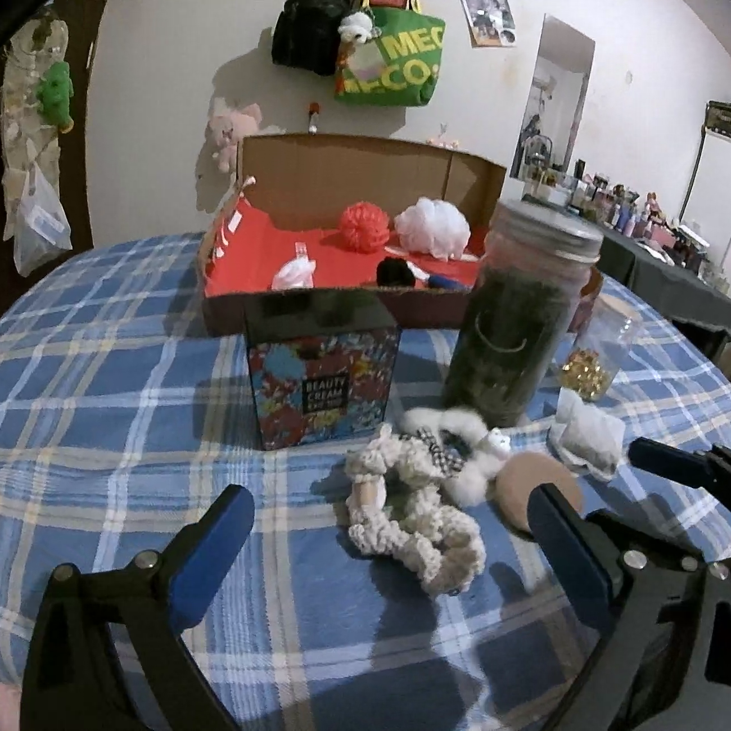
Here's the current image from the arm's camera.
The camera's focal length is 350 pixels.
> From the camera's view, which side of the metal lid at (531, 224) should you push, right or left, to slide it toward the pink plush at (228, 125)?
right
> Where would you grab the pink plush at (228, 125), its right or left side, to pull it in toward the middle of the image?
right
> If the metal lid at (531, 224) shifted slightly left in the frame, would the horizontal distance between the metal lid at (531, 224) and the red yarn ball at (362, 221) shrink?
yes
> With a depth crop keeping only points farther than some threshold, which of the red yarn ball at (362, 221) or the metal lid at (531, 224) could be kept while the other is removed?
the red yarn ball
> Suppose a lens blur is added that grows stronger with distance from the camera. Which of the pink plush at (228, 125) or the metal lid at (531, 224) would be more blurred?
the pink plush
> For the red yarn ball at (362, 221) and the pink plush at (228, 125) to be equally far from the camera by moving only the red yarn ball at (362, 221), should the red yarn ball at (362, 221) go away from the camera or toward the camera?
away from the camera
